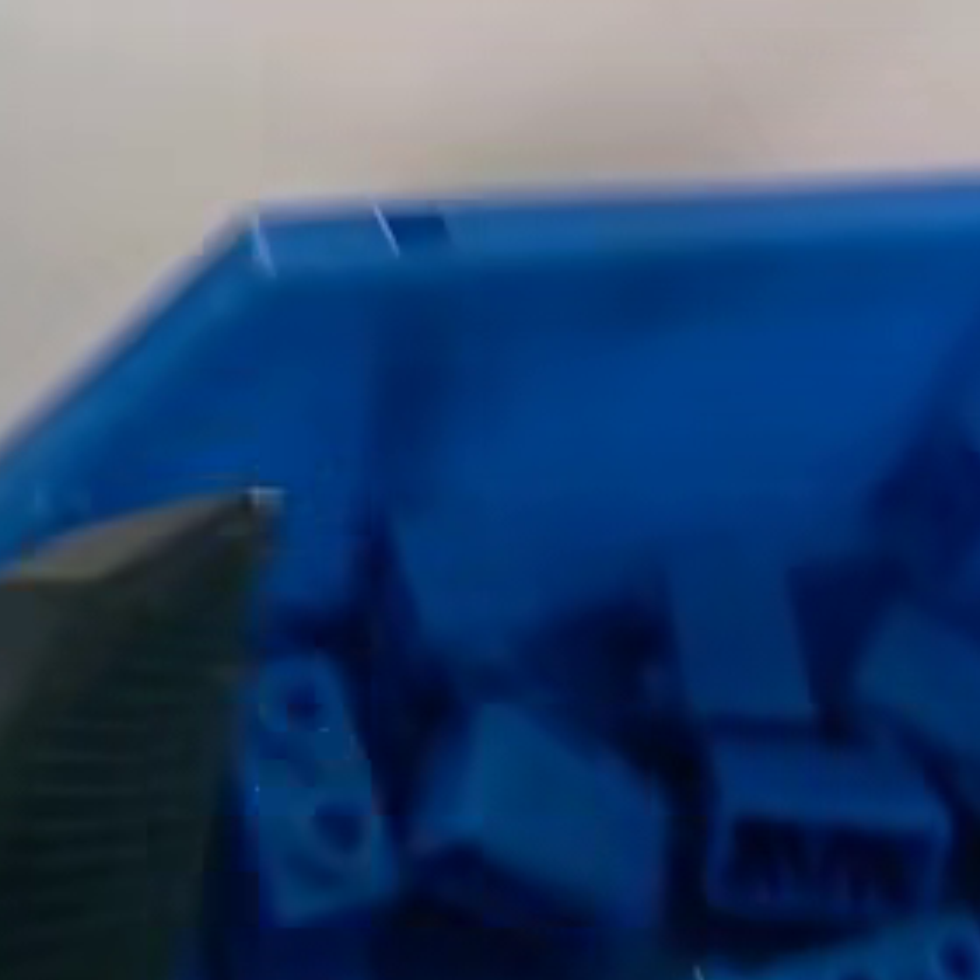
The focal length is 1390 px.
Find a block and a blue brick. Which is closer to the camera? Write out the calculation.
Block: at (827, 834), depth ≈ 19.1 cm
Blue brick: at (936, 687), depth ≈ 21.1 cm
Depths: 19.1 < 21.1
Answer: block
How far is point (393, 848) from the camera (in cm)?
17.4
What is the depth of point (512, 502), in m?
0.198
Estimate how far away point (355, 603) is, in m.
0.196
